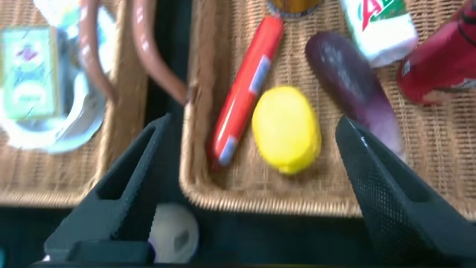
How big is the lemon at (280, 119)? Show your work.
Real size: about 7.5 cm
Edges: (267, 92), (305, 167)
Apparent size = sqrt((305 - 267)^2 + (167 - 92)^2) = 84 px
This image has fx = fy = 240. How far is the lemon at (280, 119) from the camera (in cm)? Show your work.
Distance = focal length * real size / apparent size = 240 * 7.5 / 84 = 21.4 cm
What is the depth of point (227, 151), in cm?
24.3
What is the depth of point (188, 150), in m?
0.207
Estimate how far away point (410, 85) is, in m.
0.232
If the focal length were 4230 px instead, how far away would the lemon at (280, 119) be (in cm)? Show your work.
Distance = focal length * real size / apparent size = 4230 * 7.5 / 84 = 377.7 cm
